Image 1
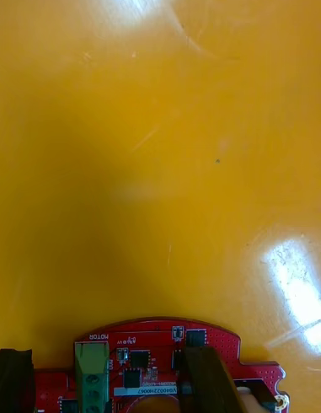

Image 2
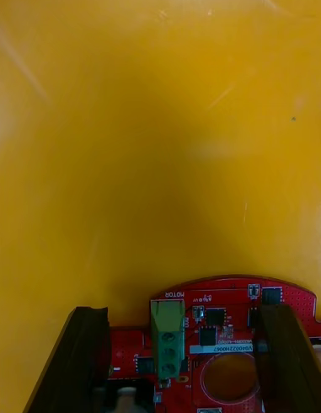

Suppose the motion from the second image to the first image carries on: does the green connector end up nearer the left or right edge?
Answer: left
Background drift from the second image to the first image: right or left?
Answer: left
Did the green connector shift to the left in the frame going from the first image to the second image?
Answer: no
